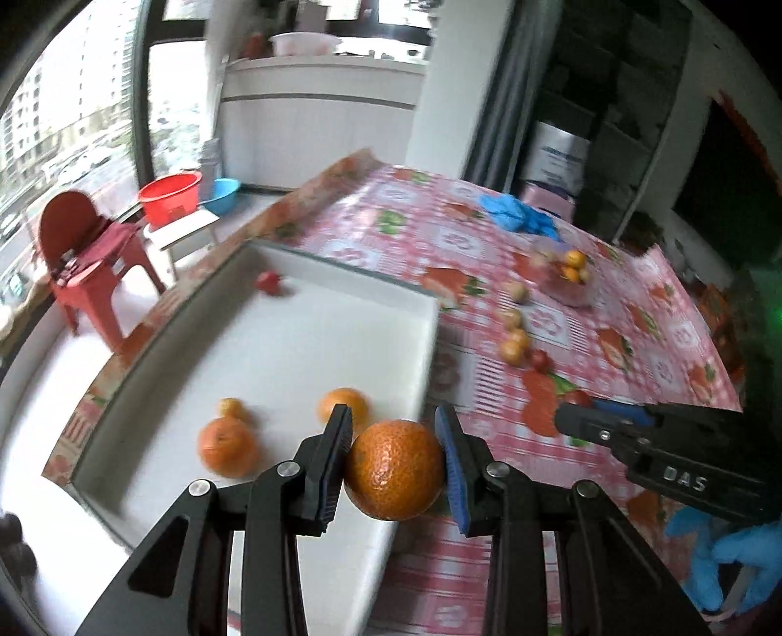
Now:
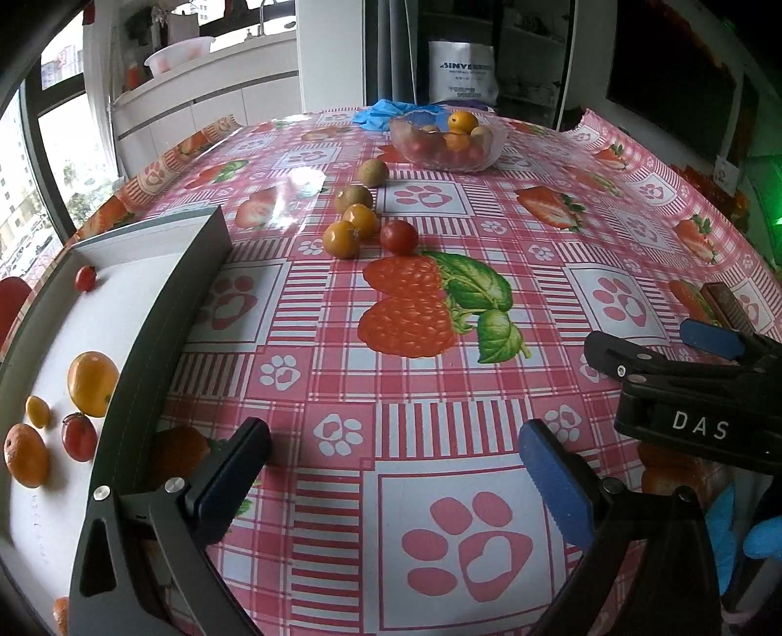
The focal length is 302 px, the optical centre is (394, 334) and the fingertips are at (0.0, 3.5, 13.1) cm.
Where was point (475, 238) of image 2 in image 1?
[572, 367]
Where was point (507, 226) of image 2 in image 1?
[588, 361]
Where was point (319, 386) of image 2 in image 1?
[504, 442]
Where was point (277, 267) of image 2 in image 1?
[469, 356]
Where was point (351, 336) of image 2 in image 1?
[517, 418]
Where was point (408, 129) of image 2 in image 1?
[544, 262]
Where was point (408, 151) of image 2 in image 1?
[540, 279]
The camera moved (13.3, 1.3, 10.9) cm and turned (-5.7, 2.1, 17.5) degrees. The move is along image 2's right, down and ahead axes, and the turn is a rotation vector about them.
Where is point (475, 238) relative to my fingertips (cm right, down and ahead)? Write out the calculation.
In image 1: (572, 367)
Lens distortion: too large to triangulate
Depth ~ 19.6 cm
Right of the camera ~ 5.6 cm
Down from the camera ~ -6.7 cm
Offset = (right, down, depth) - fingertips = (5.6, -6.7, 19.6) - (0.0, 3.5, 13.1) = (5.6, -10.2, 6.5) cm
Between the fingers? no
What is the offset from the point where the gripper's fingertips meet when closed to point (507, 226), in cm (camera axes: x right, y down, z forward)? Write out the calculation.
In image 1: (588, 361)
Lens distortion: too large to triangulate
Depth ~ 20.9 cm
Right of the camera ~ 8.6 cm
Down from the camera ~ -8.3 cm
Offset = (right, down, depth) - fingertips = (8.6, -8.3, 20.9) - (0.0, 3.5, 13.1) = (8.6, -11.8, 7.8) cm
Between the fingers? no
